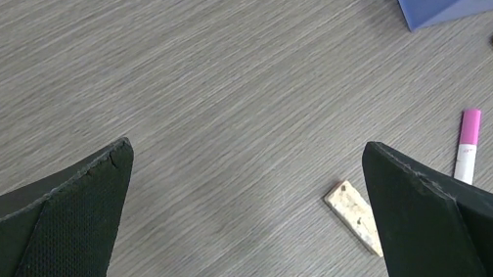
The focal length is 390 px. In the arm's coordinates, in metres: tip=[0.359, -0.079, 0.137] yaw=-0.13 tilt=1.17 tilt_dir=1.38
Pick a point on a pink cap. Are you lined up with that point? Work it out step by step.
Pink cap: pixel (470, 122)
Where the gripper would land if lowered straight down: (228, 177)
Offset right in the image ≈ 0.190 m
Offset up in the image ≈ 0.044 m
Image right, in the arm's axes = (cos(yaw), sin(yaw)) = (cos(-0.13), sin(-0.13)) = (0.992, -0.130)
Image up, in the arm's axes = (-sin(yaw), cos(yaw)) = (0.130, 0.992)
Move = offset right * image right + offset up * image up = 0.190 * (0.992, -0.130) + 0.044 * (0.130, 0.992) = (0.194, 0.019) m
New position = tip + move = (0.359, -0.079) + (0.194, 0.019) = (0.553, -0.060) m
Length of the move = sqrt(0.194^2 + 0.019^2) = 0.195 m
Lined up (within 0.02 m)? 0.195 >= 0.02, so no
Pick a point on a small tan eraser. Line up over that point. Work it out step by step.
Small tan eraser: pixel (344, 201)
Where the gripper would land if lowered straight down: (228, 177)
Offset right in the image ≈ 0.080 m
Offset up in the image ≈ -0.016 m
Image right, in the arm's axes = (cos(yaw), sin(yaw)) = (cos(-0.13), sin(-0.13)) = (0.992, -0.130)
Image up, in the arm's axes = (-sin(yaw), cos(yaw)) = (0.130, 0.992)
Move = offset right * image right + offset up * image up = 0.080 * (0.992, -0.130) + (-0.016) * (0.130, 0.992) = (0.077, -0.026) m
New position = tip + move = (0.359, -0.079) + (0.077, -0.026) = (0.436, -0.105) m
Length of the move = sqrt(0.077^2 + (-0.026)^2) = 0.081 m
Lined up before moving (within 0.02 m)? 0.081 >= 0.02, so no
